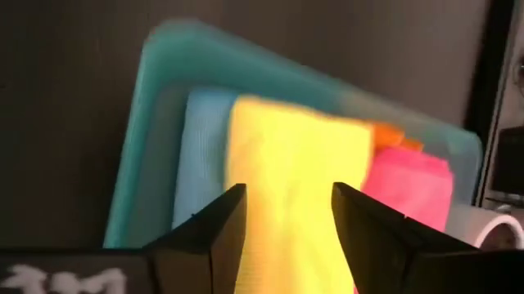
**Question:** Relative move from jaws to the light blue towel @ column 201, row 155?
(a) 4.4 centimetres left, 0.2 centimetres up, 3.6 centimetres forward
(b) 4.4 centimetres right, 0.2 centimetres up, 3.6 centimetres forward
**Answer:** a

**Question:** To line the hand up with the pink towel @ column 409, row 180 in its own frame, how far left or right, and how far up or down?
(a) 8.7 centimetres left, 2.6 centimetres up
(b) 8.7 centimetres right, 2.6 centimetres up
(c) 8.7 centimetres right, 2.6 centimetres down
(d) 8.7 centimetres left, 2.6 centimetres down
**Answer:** c

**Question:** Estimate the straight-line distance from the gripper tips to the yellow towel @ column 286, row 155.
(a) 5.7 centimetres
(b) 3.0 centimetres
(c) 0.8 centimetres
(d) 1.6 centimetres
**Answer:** b

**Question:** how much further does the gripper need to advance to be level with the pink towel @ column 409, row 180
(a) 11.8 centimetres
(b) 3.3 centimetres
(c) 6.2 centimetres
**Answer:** c

